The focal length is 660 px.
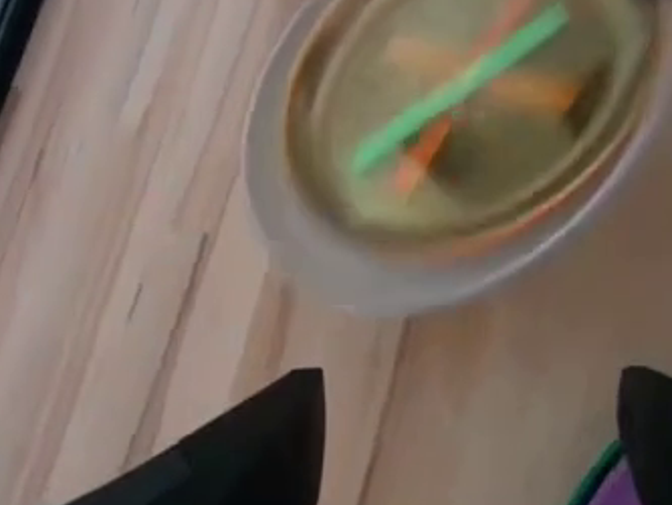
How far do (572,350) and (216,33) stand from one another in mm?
317

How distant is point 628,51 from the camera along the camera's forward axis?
0.218m

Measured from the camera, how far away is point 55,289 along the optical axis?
46.1 centimetres

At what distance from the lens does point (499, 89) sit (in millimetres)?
238

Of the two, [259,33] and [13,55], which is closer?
[259,33]

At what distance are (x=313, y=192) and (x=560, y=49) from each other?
0.105 metres

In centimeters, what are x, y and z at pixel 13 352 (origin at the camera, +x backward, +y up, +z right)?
(-46.3, -6.8, -21.3)

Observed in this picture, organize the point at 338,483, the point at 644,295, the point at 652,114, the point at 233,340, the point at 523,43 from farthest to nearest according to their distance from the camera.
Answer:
the point at 233,340 → the point at 338,483 → the point at 644,295 → the point at 523,43 → the point at 652,114

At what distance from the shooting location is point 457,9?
0.258 meters

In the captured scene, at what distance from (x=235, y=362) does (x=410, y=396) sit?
0.109 meters

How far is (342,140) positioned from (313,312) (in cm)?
13.3

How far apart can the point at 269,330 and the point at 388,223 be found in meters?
0.161

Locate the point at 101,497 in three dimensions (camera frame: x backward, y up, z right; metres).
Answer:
(-0.065, -0.024, -0.022)

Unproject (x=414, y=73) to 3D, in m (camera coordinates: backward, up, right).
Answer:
(-0.255, 0.069, 0.031)

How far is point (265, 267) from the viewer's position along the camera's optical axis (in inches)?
15.24

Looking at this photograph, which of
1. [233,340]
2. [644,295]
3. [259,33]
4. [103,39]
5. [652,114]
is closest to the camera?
[652,114]

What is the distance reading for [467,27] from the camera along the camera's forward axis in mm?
253

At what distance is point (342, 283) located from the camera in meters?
0.234

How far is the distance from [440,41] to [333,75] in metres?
0.045

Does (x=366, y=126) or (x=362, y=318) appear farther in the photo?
(x=362, y=318)

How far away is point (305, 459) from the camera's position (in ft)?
0.304

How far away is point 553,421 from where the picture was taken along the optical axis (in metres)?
0.287

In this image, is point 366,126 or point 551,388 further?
point 551,388
